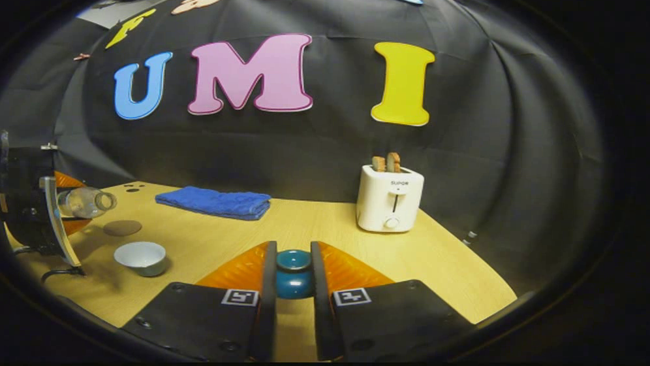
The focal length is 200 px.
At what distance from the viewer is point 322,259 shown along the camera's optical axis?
117mm

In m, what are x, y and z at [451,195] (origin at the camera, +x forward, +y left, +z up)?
(0.591, -0.468, -0.054)

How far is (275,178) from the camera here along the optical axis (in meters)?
0.58

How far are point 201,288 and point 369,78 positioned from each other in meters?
0.56

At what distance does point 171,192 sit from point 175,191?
0.02 metres

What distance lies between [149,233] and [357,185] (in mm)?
571

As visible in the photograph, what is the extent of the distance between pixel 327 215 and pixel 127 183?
88.2 centimetres

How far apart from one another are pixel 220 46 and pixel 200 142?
1.200 ft

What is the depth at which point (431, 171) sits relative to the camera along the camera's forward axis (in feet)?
1.83

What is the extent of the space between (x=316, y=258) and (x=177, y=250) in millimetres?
294

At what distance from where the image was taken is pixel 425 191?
586 millimetres

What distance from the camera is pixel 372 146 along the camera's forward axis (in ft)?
1.76

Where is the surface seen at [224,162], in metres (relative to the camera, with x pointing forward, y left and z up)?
(0.547, 0.303, 0.071)

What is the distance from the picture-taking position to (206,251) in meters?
0.28

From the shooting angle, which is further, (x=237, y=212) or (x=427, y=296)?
(x=237, y=212)

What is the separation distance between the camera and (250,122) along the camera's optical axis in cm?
49.6

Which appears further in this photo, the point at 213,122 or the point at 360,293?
the point at 213,122

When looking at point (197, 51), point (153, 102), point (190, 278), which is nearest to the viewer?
point (190, 278)

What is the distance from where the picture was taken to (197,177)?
0.57 m

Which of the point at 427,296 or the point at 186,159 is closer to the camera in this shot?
the point at 427,296

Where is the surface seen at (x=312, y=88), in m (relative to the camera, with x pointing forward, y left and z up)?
(0.461, 0.022, 0.278)

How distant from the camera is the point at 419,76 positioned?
432mm

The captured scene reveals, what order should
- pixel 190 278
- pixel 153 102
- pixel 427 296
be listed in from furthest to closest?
pixel 153 102 > pixel 190 278 > pixel 427 296
